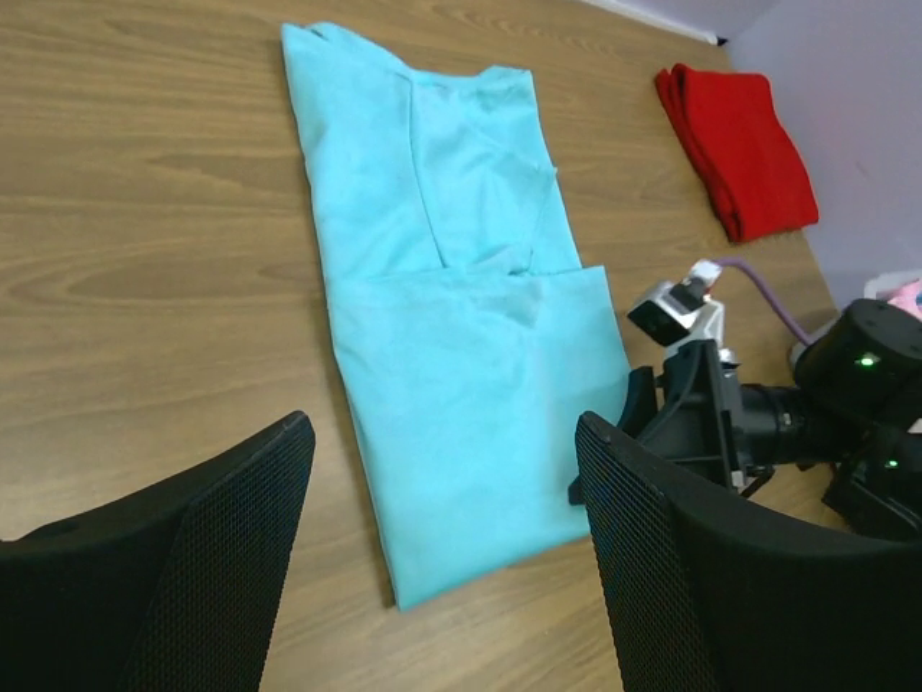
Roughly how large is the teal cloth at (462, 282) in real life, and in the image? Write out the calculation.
Real span ≈ 36.9 cm
Edge pixels: (410, 68), (529, 556)
Span in the image = sqrt((529 - 410)^2 + (556 - 68)^2) = 502 px
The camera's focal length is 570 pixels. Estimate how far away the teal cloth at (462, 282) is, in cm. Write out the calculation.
Depth = focal length * real span / span in the image = 570 * 36.9 / 502 = 41.9 cm
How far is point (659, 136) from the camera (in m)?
0.61
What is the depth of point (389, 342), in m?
0.35
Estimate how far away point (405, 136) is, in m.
0.41
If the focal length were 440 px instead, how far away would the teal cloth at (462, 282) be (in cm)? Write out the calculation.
Depth = focal length * real span / span in the image = 440 * 36.9 / 502 = 32.3 cm
